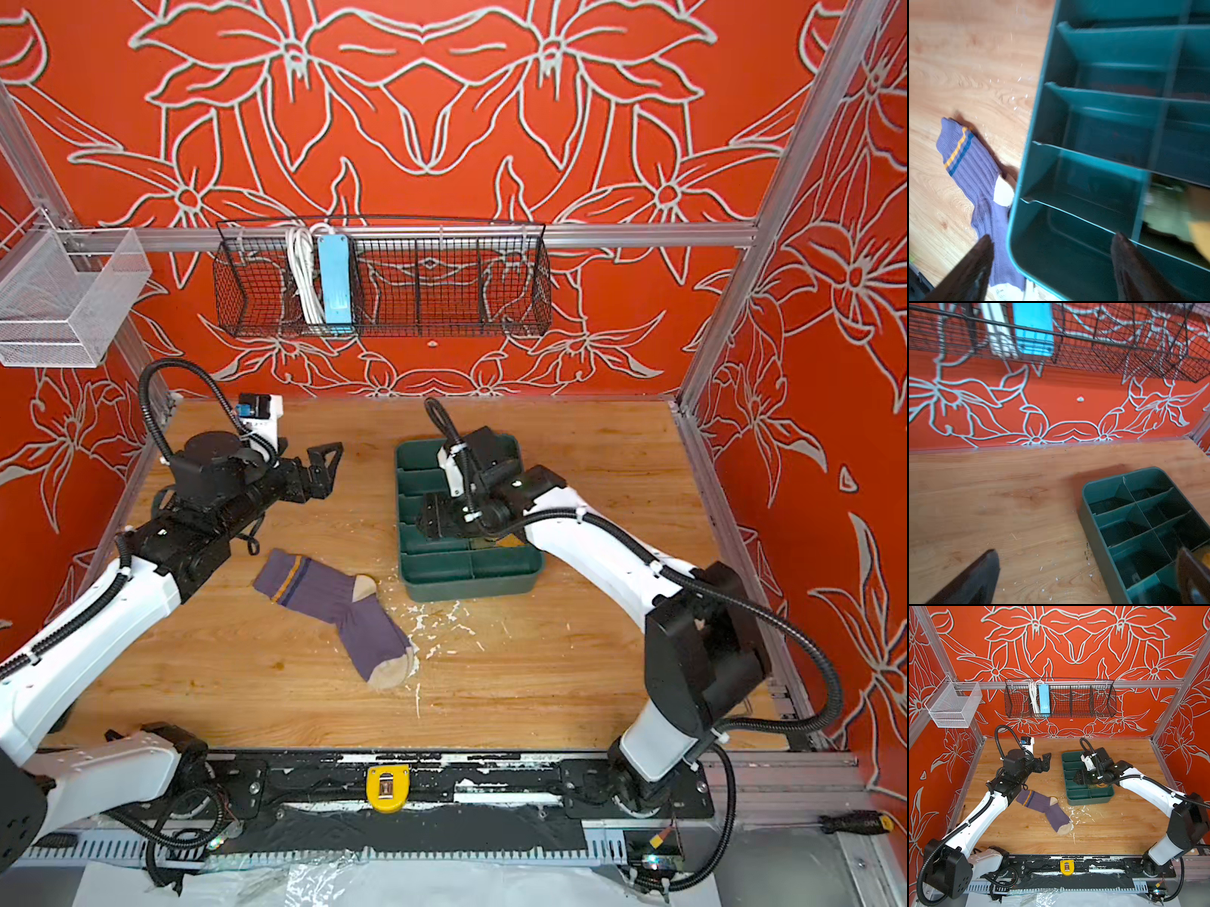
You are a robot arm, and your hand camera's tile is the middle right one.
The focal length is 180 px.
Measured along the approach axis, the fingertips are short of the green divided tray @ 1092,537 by 19 centimeters.
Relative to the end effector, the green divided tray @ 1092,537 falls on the right.
